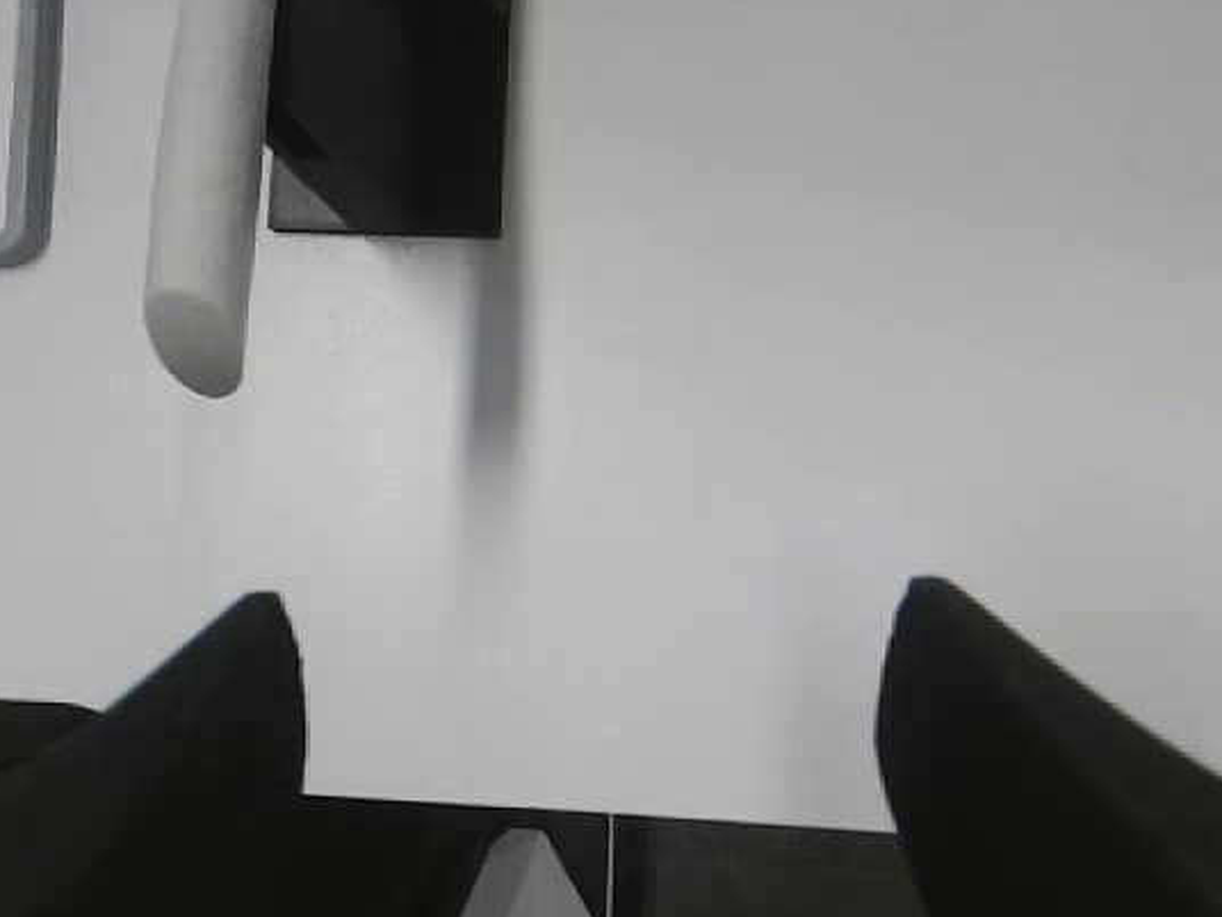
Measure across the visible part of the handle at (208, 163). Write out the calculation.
Actual size ≈ 2.1 cm
Edge pixels: (157, 159), (261, 169)
Apparent size = √((261 − 157)² + (169 − 159)²) = 104 px
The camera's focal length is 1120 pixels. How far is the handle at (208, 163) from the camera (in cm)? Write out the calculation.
Distance = focal length × actual size ÷ apparent size = 1120 × 2.1 ÷ 104 = 22.6 cm
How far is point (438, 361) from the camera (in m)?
0.375
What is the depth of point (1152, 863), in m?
0.070
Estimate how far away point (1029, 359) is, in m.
0.362
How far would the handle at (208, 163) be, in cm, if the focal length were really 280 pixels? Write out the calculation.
Distance = focal length × actual size ÷ apparent size = 280 × 2.1 ÷ 104 = 5.7 cm
